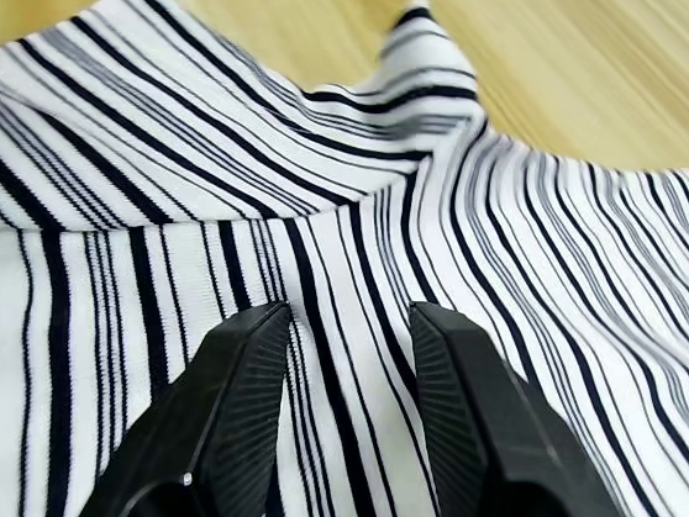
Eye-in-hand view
What's the range from the camera to the spot at pixel x=263, y=444? Tell me briefly.
Maybe 0.074 m.
Quick one: depth of the spot at pixel x=382, y=267? Tell me briefly.
Maybe 0.121 m.
How far is the spot at pixel x=382, y=267 from the spot at pixel x=478, y=385? Tell me briefly.
Best guess: 0.064 m.
If I'm looking through this camera, how far away is the spot at pixel x=404, y=173? Tell me briefly.
Looks like 0.138 m.
Let me know the depth of the spot at pixel x=620, y=164. Tell me briefly.
0.177 m.
how far away is the spot at pixel x=26, y=312 from the camera in this shot
Tell me briefly.
It's roughly 0.091 m from the lens.
